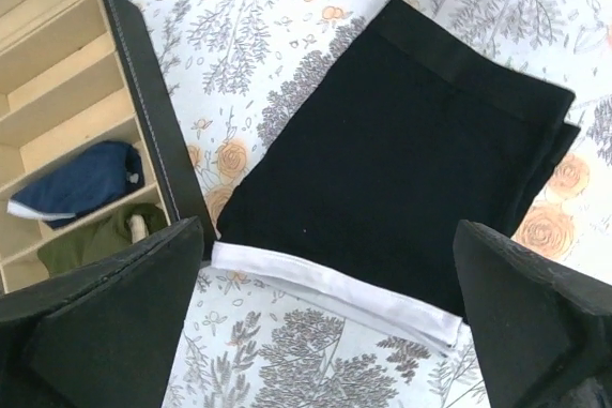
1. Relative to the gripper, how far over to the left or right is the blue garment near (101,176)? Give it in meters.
0.175 meters left to line up with the blue garment near (101,176).
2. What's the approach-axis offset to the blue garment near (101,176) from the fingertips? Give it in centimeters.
Roughly 14.3 centimeters.
